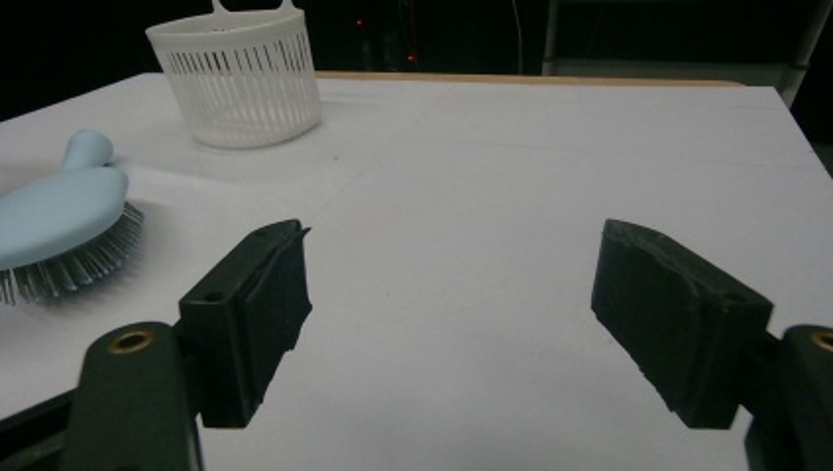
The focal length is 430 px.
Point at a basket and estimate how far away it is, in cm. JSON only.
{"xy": [232, 53], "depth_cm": 31.2}
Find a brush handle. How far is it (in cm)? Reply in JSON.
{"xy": [87, 154], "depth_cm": 31.6}
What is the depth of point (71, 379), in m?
0.178
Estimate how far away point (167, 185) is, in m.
0.322
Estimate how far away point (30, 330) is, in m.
0.205
